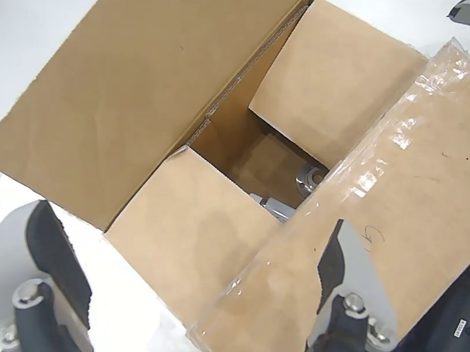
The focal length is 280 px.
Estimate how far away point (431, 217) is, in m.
0.193
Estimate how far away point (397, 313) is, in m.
0.189
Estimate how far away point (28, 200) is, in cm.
50.0
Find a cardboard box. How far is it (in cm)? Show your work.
Pixel: (138, 72)
Edges: (149, 283), (374, 29)
Size in pixels = √((374 − 149)² + (283 − 29)²) = 339 px
Actual size ≈ 30.2 cm
Depth = focal length × actual size ÷ size in pixels = 280 × 30.2 ÷ 339 = 24.9 cm
